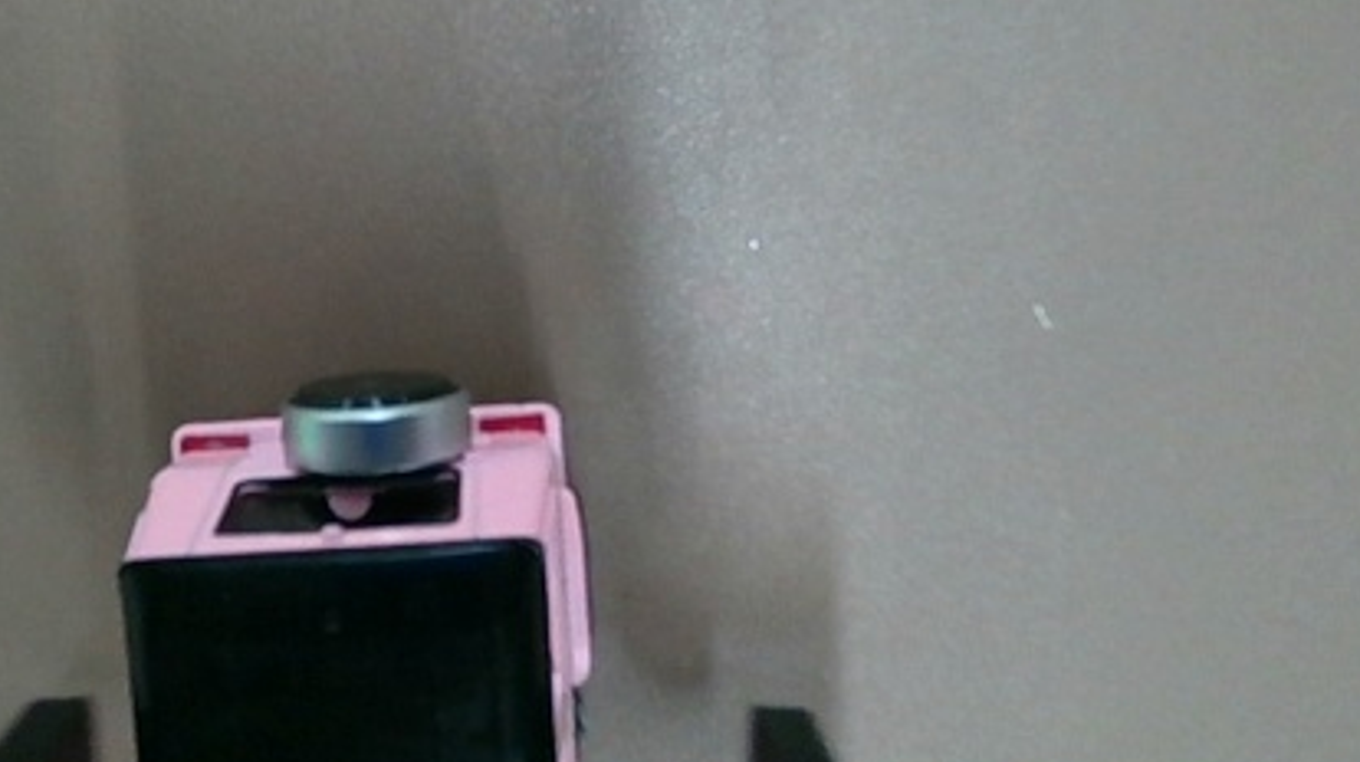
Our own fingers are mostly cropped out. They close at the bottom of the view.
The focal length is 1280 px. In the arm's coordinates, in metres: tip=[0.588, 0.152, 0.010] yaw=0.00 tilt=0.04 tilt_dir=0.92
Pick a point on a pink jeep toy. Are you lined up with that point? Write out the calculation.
Pink jeep toy: pixel (353, 573)
Spot straight below the gripper: (433, 753)
Gap right in the picture ≈ -0.005 m
Gap up in the picture ≈ 0.036 m
Picture right, in the arm's axes = (cos(yaw), sin(yaw)) = (cos(0.00), sin(0.00)) = (1.000, 0.000)
Picture up, in the arm's axes = (-sin(yaw), cos(yaw)) = (0.000, 1.000)
Move = gap right × picture right + gap up × picture up = -0.005 × (1.000, 0.000) + 0.036 × (0.000, 1.000) = (-0.005, 0.036) m
New position = tip + move = (0.588, 0.152) + (-0.005, 0.036) = (0.583, 0.188) m
Distance to move = √((-0.005)² + 0.036²) = 0.036 m
Lined up (within 0.02 m)? 0.036 ≥ 0.02, so no
